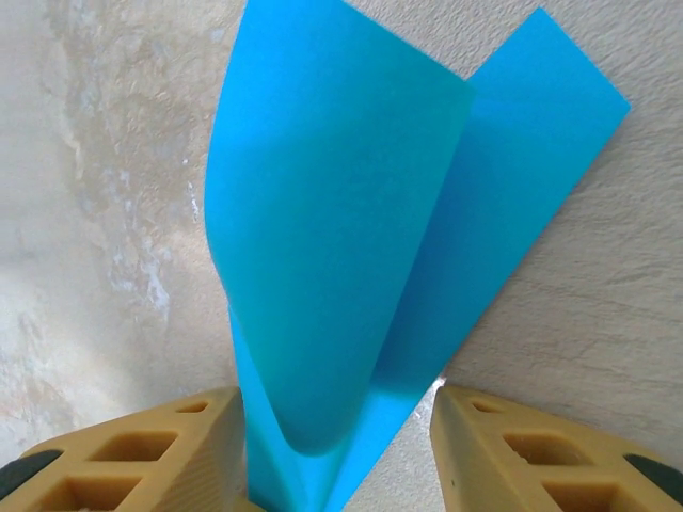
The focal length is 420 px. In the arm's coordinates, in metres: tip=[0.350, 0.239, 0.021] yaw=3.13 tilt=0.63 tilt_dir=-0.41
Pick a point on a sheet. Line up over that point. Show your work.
Sheet: at (342, 245)
Spot straight below the gripper: (342, 405)
Error right in the picture ≈ 0.006 m
Error up in the picture ≈ 0.039 m
Picture right, in the arm's axes = (cos(yaw), sin(yaw)) = (cos(3.13), sin(3.13)) = (-1.000, 0.012)
Picture up, in the arm's axes = (-sin(yaw), cos(yaw)) = (-0.012, -1.000)
Move = error right × picture right + error up × picture up = 0.006 × (-1.000, 0.012) + 0.039 × (-0.012, -1.000) = (-0.006, -0.039) m
Target = tip + move = (0.350, 0.239) + (-0.006, -0.039) = (0.344, 0.200) m
Length of the move = √((-0.006)² + (-0.039)²) = 0.039 m
Already lined up (within 0.02 m)? 0.039 ≥ 0.02, so no
